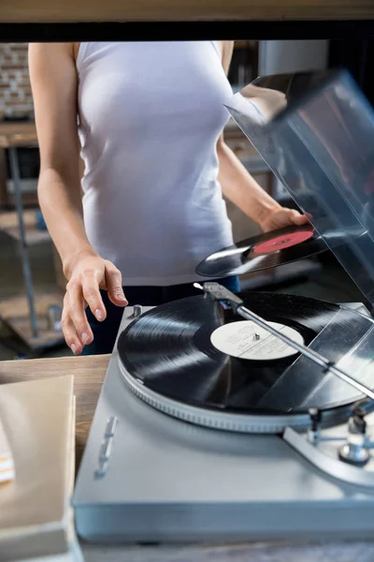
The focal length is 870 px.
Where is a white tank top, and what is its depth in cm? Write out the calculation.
Position in the image: (153, 155)
Edges: (146, 43), (159, 285)
Size in pixels = sqrt((159 - 146)^2 + (285 - 43)^2) = 242 px
Real size ≈ 47.3 cm
Distance from the camera = focal length * real size / size in pixels = 870 * 47.3 / 242 = 170.0 cm
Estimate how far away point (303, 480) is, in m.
1.000
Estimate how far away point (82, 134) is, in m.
1.704
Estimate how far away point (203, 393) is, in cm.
110.8
